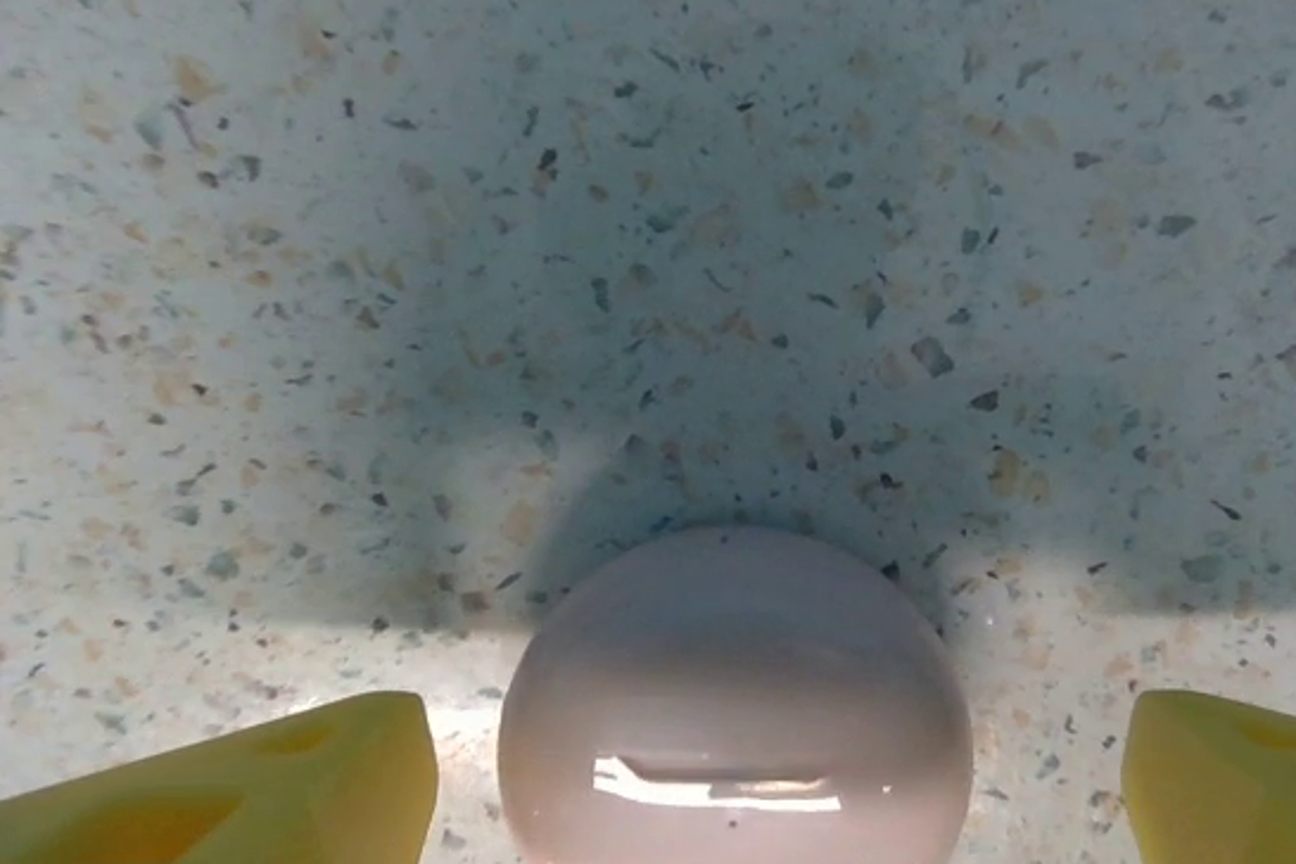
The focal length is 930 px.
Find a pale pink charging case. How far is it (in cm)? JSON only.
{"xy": [737, 739], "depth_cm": 8.9}
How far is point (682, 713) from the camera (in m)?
0.088
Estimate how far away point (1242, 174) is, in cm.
9.5
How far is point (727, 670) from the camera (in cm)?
8.7
